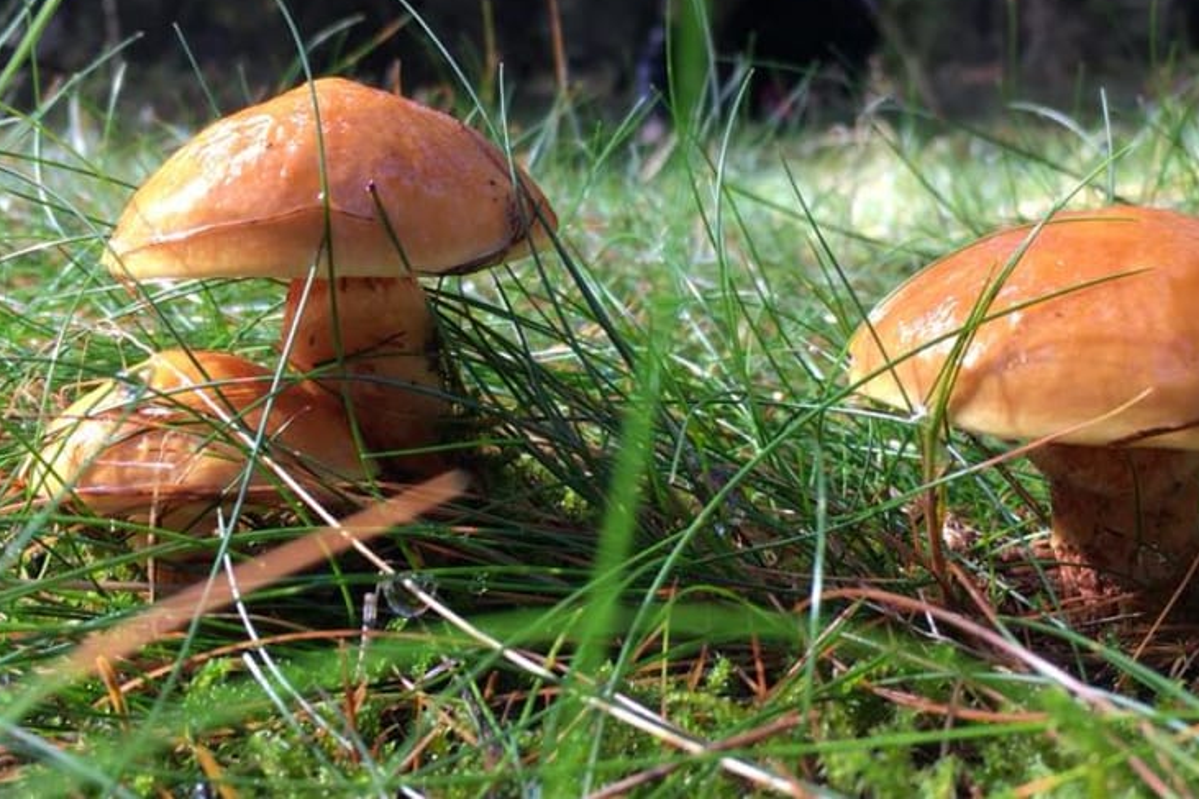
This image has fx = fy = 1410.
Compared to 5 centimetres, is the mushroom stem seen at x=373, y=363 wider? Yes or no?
no
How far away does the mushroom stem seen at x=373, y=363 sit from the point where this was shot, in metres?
0.250 metres
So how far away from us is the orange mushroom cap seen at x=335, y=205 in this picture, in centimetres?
21.3 centimetres
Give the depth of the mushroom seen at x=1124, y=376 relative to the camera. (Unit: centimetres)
17.9 centimetres
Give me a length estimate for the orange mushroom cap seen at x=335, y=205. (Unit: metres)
0.063 metres
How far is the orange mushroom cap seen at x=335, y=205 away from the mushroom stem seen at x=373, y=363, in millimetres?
45 millimetres
